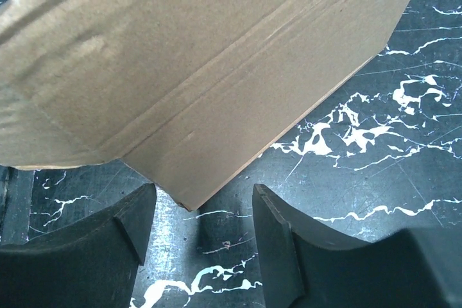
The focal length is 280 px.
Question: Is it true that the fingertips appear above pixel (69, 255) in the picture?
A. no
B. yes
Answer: B. yes

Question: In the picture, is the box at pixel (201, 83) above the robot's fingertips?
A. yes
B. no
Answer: A. yes

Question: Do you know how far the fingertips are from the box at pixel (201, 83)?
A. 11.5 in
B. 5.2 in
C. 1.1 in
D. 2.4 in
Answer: D. 2.4 in

